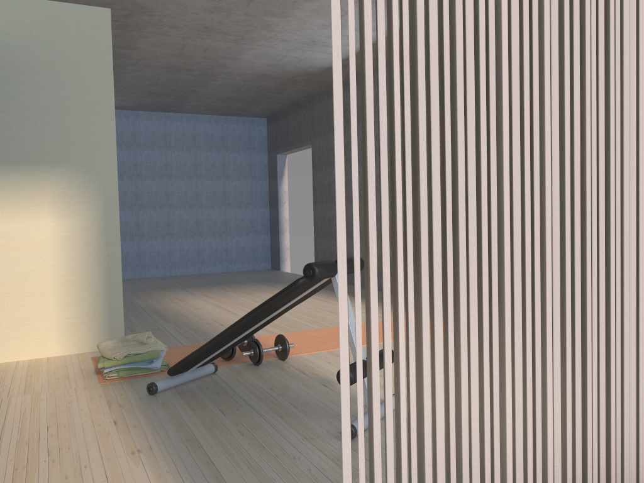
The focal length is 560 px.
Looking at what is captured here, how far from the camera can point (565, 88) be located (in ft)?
4.00

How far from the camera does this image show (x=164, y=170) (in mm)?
9425

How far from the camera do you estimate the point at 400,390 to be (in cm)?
105

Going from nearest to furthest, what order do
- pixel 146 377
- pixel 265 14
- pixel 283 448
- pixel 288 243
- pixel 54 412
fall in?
pixel 283 448 → pixel 54 412 → pixel 146 377 → pixel 265 14 → pixel 288 243

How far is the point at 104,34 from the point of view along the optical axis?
13.4 ft

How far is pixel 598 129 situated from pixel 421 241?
0.56 m

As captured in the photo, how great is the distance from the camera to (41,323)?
3950mm

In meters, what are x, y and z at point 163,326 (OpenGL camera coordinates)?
(-1.42, -0.76, -5.00)

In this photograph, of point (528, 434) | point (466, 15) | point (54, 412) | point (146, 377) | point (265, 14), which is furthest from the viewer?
point (265, 14)

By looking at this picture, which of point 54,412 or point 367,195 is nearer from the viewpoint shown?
point 367,195

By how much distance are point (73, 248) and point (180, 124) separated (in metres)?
5.90

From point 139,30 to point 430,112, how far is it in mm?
4997

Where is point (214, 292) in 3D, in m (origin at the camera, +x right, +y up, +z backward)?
(-1.38, -0.66, -7.20)

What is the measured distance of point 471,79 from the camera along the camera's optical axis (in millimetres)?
1100

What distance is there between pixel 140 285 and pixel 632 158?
770cm

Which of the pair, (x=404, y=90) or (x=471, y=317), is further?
(x=471, y=317)

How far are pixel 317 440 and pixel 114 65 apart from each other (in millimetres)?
5557

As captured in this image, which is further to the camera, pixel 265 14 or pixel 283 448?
pixel 265 14

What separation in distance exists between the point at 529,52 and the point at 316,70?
604 cm

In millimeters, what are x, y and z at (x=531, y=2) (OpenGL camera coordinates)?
(441, 503, -1173)

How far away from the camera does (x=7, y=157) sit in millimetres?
3829

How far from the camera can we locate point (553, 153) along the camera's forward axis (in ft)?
3.97

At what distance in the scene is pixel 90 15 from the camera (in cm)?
403
